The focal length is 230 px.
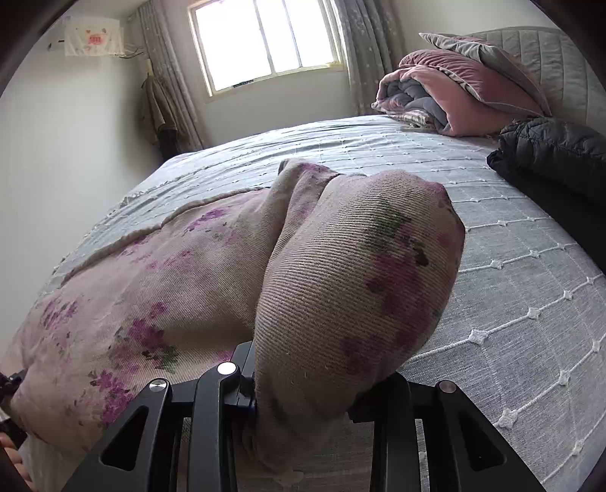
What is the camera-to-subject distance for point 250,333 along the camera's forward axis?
12.6 cm

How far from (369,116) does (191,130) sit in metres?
1.806

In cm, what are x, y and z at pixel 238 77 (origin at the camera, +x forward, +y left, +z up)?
(182.4, 70.5, 204.2)

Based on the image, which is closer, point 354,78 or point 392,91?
point 392,91

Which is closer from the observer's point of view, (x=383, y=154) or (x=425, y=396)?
(x=425, y=396)

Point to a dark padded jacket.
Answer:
(553, 151)

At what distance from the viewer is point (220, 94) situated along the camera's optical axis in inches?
72.76

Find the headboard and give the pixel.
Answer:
(561,65)

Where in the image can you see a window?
(265, 38)

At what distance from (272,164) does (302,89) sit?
201.3 centimetres

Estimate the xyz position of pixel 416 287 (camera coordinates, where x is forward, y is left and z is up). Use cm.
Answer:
(6.2, -3.3, -0.6)

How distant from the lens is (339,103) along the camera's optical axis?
78.40 inches

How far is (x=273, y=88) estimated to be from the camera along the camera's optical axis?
6.156ft

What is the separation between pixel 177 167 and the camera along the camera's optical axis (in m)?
1.067

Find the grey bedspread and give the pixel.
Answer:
(522,287)

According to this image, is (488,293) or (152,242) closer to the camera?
(488,293)

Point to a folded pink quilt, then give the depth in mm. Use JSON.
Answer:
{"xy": [454, 94], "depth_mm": 516}

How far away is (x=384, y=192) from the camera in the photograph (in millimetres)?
71

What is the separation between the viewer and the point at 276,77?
5.911ft

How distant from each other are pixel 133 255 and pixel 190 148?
2405 millimetres

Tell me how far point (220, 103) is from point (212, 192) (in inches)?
85.32

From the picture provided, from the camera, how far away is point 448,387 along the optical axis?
0.060m
